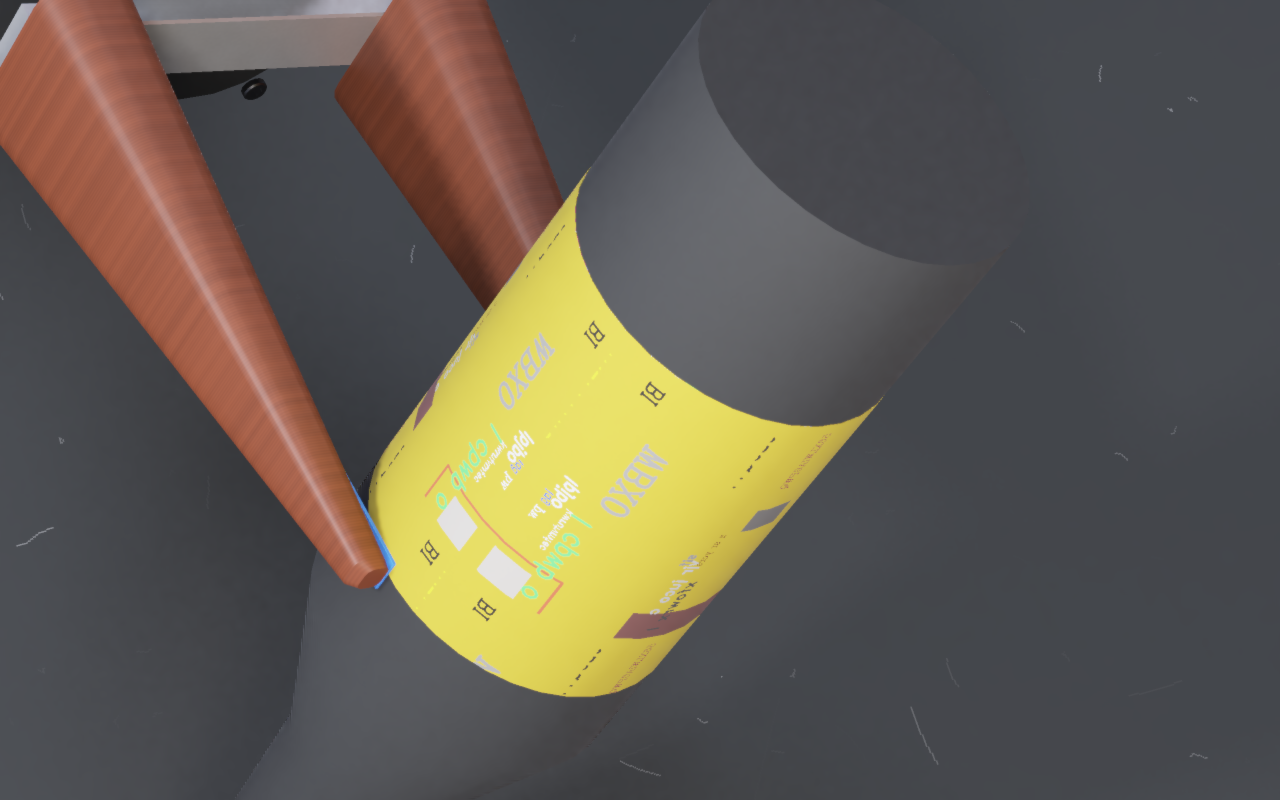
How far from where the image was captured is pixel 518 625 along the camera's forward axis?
66.2 cm

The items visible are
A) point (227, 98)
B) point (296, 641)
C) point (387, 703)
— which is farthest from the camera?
point (227, 98)

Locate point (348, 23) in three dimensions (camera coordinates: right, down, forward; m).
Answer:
(-0.055, -0.071, 0.755)

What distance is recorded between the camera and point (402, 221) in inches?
34.33

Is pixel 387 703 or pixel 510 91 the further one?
pixel 510 91

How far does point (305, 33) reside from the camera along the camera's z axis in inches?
29.54

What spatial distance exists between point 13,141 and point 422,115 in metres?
0.081

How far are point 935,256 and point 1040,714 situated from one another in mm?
237

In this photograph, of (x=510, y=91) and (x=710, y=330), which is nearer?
(x=710, y=330)

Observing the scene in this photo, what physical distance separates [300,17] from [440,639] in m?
0.138

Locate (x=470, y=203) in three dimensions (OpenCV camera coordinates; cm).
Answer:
(-3.2, -3.7, 74.4)

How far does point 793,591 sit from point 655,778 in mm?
51

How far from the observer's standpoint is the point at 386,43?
758 millimetres

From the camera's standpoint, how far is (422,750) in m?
0.686

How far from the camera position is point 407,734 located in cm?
68.4

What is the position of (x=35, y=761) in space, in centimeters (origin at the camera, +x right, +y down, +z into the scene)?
(-12.3, 7.4, 81.7)

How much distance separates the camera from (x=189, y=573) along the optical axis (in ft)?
2.740

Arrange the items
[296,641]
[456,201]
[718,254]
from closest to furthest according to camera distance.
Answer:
1. [718,254]
2. [456,201]
3. [296,641]

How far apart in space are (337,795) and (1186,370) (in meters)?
0.236

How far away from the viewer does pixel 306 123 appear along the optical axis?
2.894 ft

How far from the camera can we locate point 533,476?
64.5 cm

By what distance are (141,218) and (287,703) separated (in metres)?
0.162

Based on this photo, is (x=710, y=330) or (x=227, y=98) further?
(x=227, y=98)
